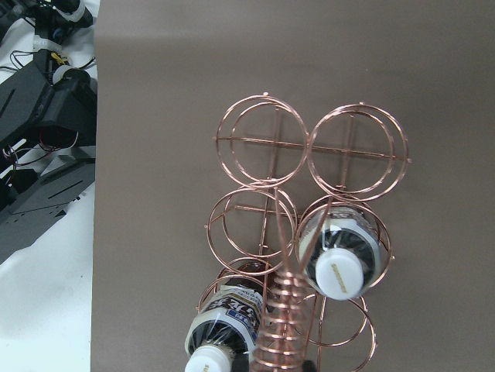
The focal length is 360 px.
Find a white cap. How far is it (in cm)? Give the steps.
Pixel: (339, 269)
Opposite edges: (339, 248), (339, 299)
Apparent span = 299 - 248 = 51 px
Physical span ~ 3.8 cm
Depth = focal length * physical span / apparent span = 360 * 3.8 / 51 = 26.8 cm
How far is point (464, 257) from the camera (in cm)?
42.1
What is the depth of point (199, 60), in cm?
45.8
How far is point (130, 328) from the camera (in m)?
0.52
